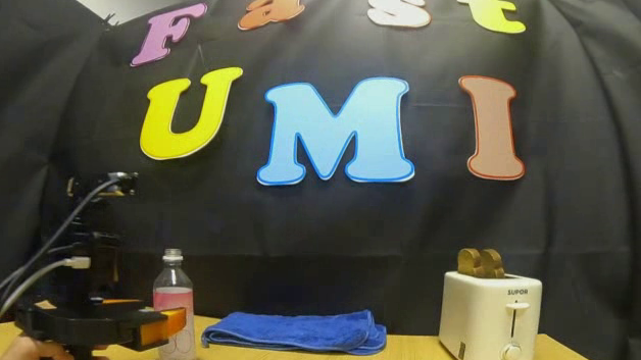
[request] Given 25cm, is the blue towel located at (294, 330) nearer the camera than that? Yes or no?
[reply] No.
